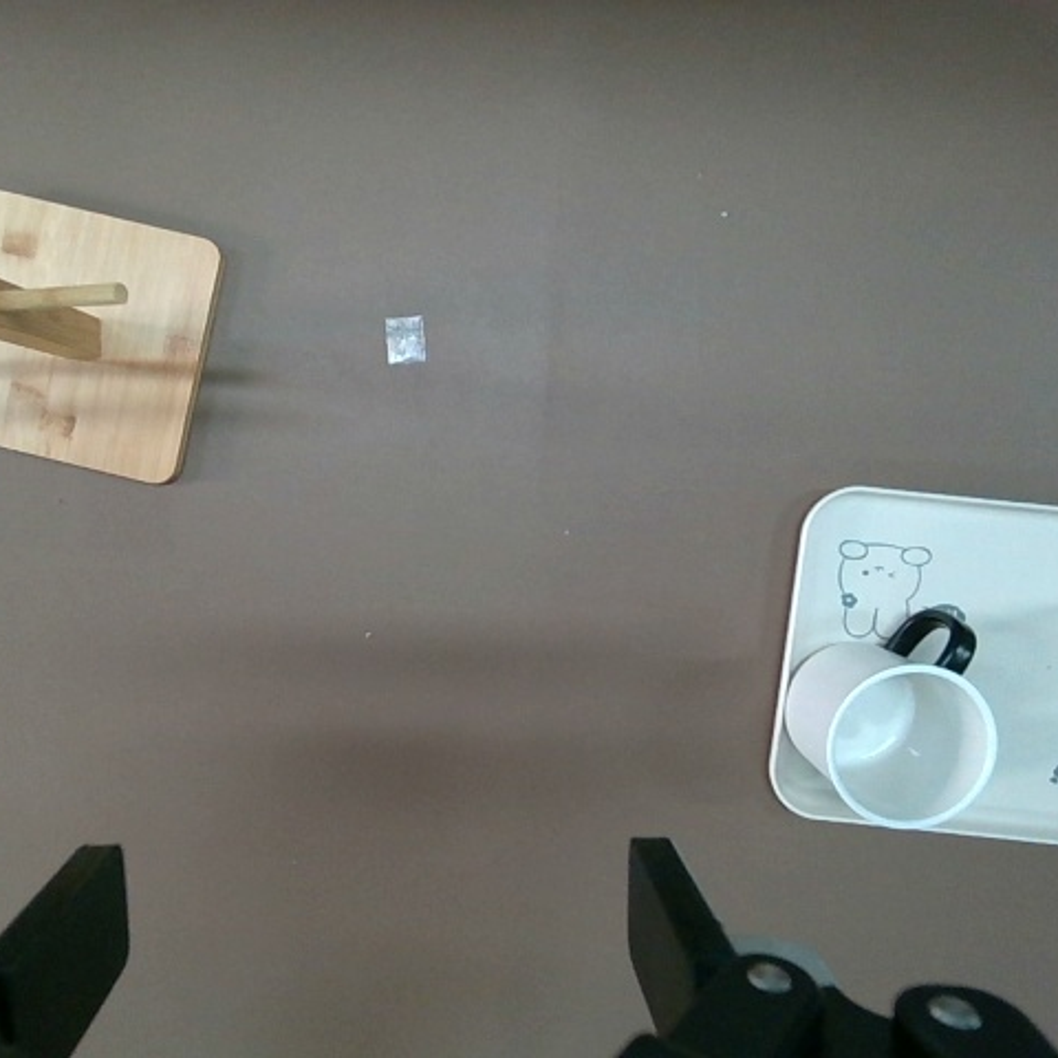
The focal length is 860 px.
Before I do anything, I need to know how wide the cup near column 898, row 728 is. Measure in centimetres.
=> Around 9.8 cm, I'd say.
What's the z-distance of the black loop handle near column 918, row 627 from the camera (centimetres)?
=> Roughly 53.7 cm from the viewpoint.
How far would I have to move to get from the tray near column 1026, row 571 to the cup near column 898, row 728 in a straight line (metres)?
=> Looks like 0.129 m.
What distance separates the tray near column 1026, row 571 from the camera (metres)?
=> The depth is 0.546 m.
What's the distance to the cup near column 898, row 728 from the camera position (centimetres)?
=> The depth is 55.9 cm.
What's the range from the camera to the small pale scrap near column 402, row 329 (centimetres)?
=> Close to 54.8 cm.
